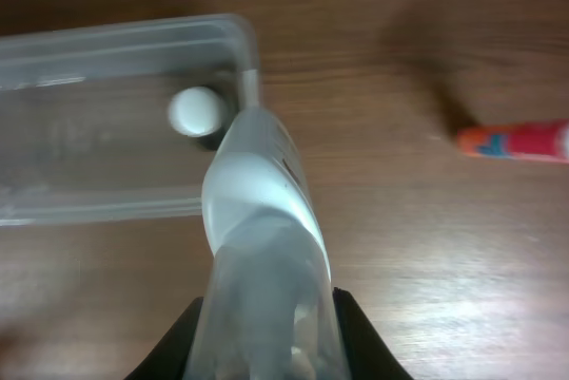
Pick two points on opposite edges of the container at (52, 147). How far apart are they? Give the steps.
Real size ≈ 19.3 cm
Opposite edges: (80, 29), (93, 221)
Size in pixels = √((93 − 80)² + (221 − 29)²) = 192 px
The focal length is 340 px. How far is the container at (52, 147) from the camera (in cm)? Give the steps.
Depth = focal length × real size ÷ size in pixels = 340 × 19.3 ÷ 192 = 34.2 cm
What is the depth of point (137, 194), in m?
0.353
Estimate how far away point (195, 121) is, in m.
0.228
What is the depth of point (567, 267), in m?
0.322
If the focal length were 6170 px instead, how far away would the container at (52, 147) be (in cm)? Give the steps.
Depth = focal length × real size ÷ size in pixels = 6170 × 19.3 ÷ 192 = 620.2 cm
